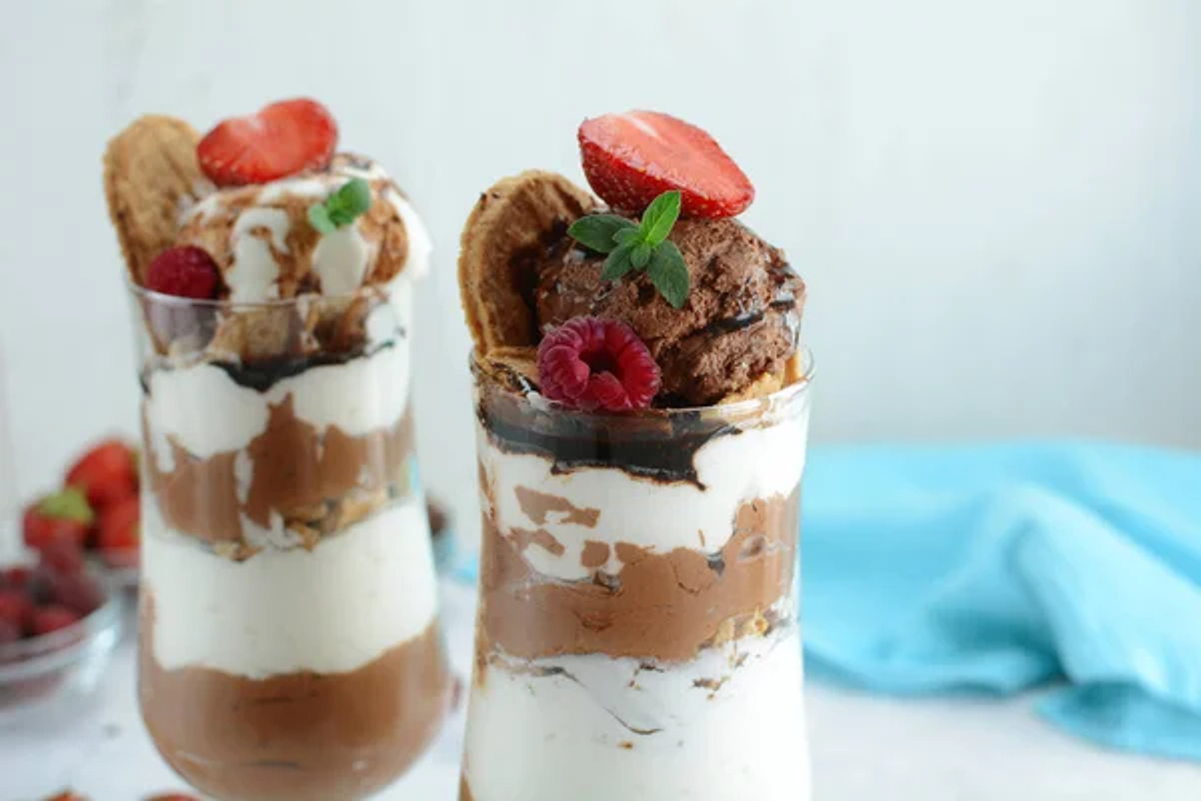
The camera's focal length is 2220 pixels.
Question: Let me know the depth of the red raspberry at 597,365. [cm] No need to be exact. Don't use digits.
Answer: forty-two centimetres

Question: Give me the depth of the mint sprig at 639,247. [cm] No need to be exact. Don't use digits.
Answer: forty-three centimetres

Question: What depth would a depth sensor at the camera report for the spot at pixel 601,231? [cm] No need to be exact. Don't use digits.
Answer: forty-four centimetres

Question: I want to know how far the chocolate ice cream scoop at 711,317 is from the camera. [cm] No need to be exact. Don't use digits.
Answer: forty-four centimetres

